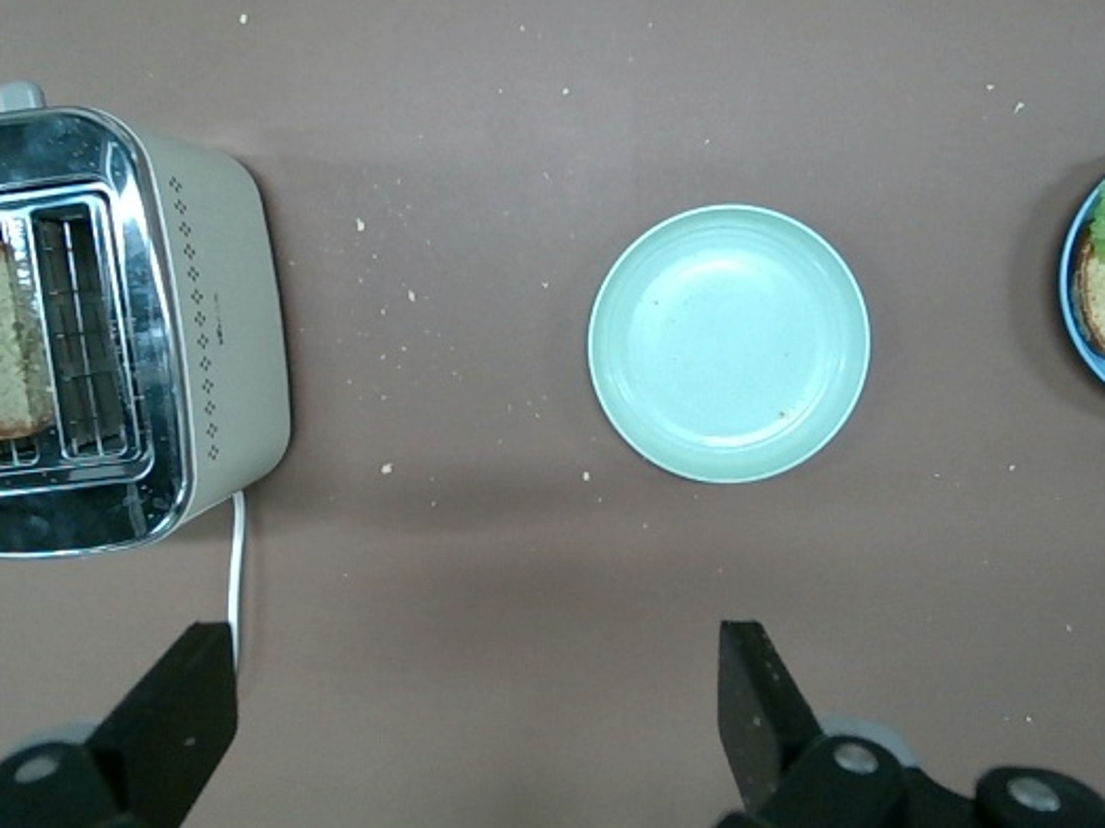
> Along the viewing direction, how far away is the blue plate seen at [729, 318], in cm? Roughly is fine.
~60 centimeters
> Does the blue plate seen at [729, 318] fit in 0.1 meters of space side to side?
nope
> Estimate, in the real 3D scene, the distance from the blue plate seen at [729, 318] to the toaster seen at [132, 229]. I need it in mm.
~394 millimeters
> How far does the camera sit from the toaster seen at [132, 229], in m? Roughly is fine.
~0.44 meters
